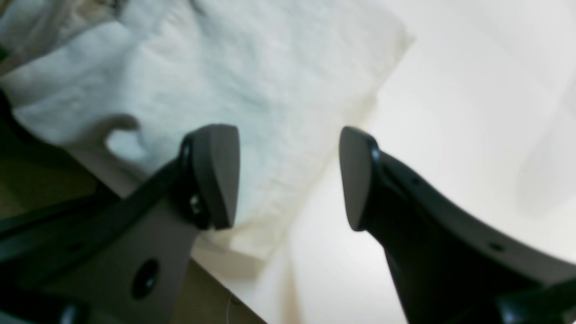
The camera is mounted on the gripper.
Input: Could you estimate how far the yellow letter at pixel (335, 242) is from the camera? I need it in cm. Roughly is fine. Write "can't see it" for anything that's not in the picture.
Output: can't see it
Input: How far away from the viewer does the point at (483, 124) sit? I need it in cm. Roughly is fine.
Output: 26 cm.
